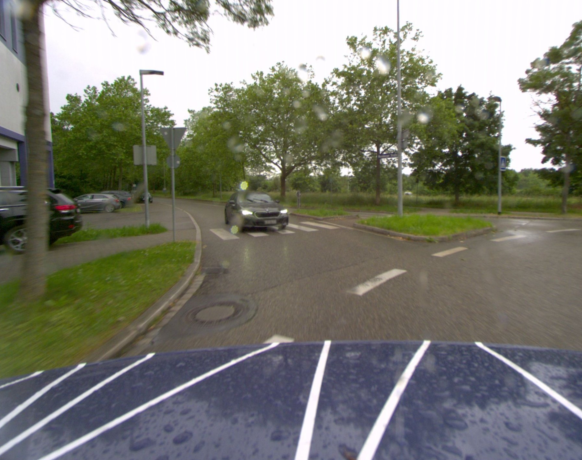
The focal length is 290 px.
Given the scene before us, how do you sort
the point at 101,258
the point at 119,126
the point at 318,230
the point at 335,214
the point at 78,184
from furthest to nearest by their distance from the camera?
1. the point at 78,184
2. the point at 119,126
3. the point at 335,214
4. the point at 318,230
5. the point at 101,258

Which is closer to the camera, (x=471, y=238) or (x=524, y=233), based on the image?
(x=471, y=238)

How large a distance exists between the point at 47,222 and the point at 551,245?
44.4 feet

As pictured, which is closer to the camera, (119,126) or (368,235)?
(368,235)

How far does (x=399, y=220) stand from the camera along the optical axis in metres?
10.0

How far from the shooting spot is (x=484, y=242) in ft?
29.9

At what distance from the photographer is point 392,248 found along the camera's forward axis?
25.3 feet

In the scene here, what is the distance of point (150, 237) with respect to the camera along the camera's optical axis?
38.1 feet

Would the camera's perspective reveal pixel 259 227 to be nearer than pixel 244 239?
No

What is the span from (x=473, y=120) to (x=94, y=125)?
3808 centimetres

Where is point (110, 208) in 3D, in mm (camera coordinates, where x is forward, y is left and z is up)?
(23737, 13157, 1776)

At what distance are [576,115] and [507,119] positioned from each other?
41.1ft

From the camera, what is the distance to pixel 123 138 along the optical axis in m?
34.2

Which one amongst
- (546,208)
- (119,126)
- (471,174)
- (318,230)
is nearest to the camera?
(318,230)

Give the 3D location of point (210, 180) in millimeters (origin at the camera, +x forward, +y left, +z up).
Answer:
(60405, 15590, 10021)

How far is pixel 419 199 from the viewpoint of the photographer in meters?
27.5

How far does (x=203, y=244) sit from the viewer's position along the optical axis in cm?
970

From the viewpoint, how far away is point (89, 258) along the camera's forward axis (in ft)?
26.5

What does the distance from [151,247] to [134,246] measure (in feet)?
2.03

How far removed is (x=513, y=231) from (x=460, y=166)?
13043 mm

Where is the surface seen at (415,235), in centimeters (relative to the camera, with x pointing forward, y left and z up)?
(834, -370, -18)

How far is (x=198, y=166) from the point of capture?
50154 mm

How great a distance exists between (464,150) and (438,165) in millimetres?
4679
